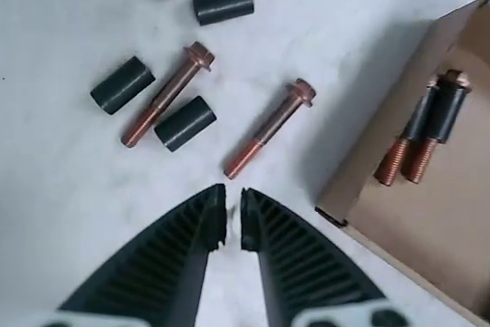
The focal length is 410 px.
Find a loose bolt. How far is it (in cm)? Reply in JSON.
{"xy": [270, 129], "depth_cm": 24.6}
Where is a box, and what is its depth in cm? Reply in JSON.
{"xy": [434, 231], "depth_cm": 26.4}
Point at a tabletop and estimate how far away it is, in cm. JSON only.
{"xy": [45, 195], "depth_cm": 24.0}
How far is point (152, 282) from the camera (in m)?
0.09
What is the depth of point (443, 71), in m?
0.26
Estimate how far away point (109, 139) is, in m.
0.24
